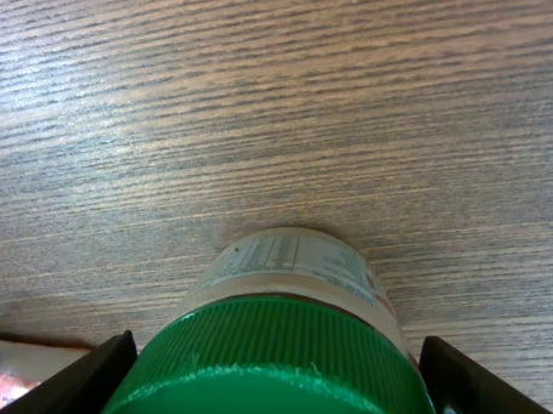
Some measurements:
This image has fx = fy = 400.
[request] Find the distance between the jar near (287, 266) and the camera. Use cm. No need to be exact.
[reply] 10 centimeters
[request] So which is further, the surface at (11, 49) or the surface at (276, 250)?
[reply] the surface at (11, 49)
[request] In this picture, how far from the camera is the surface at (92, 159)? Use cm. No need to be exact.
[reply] 14 centimeters
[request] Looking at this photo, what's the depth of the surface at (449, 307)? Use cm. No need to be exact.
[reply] 14 centimeters
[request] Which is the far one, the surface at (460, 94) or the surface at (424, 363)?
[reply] the surface at (460, 94)
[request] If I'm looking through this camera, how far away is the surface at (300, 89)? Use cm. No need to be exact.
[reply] 13 centimeters
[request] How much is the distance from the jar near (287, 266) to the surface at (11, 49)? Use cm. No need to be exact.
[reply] 12 centimeters
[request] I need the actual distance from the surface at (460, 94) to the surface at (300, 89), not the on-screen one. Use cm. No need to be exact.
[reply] 5 centimeters
